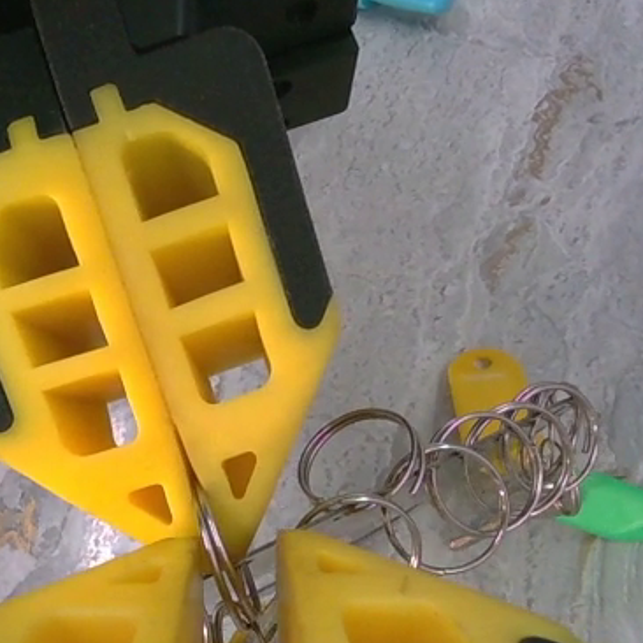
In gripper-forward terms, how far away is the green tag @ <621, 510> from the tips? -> 68 mm
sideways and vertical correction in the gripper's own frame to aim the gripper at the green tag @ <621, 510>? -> 100 mm right, 51 mm down
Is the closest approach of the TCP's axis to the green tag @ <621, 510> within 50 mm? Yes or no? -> No
